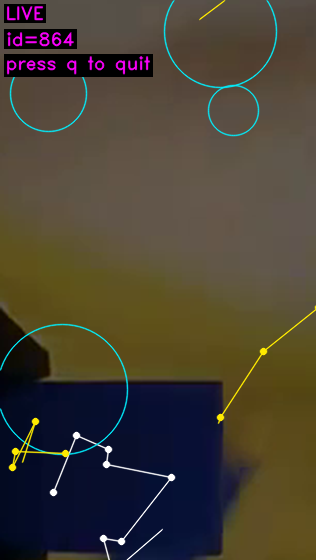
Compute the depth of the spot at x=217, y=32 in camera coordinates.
Depth: 26.2 centimetres.

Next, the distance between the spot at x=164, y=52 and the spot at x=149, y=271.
~7.7 centimetres

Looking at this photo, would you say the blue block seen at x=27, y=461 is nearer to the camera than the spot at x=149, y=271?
yes

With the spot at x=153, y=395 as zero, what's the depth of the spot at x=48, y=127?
About 15.3 centimetres further away.

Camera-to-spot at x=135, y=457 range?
I'd say 8.9 centimetres.

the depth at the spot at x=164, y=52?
Close to 25.6 centimetres.

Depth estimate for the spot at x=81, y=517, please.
8.8 centimetres.

